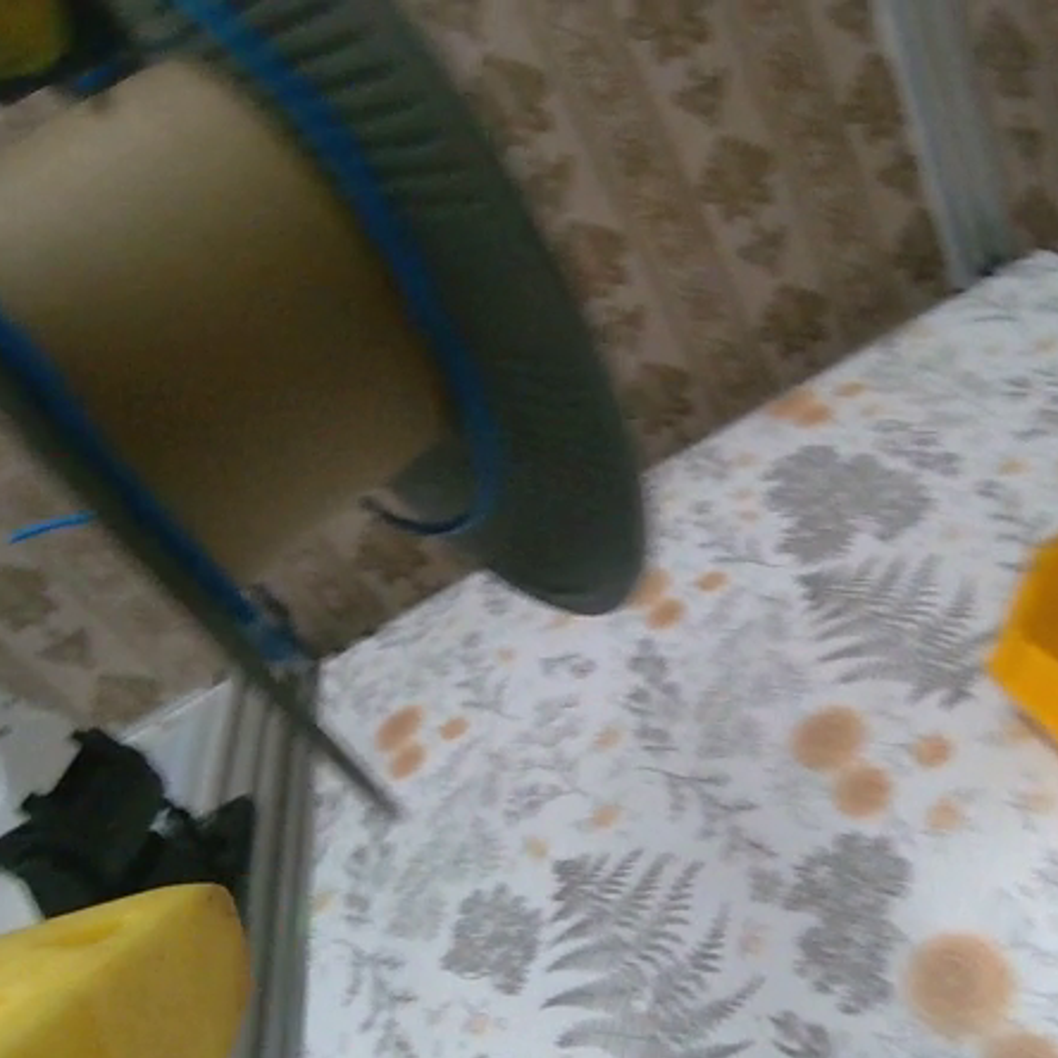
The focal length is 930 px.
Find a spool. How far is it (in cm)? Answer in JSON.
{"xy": [213, 303], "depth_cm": 15.0}
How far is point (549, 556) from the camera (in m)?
0.207
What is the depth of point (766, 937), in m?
0.418
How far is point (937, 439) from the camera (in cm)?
64.6
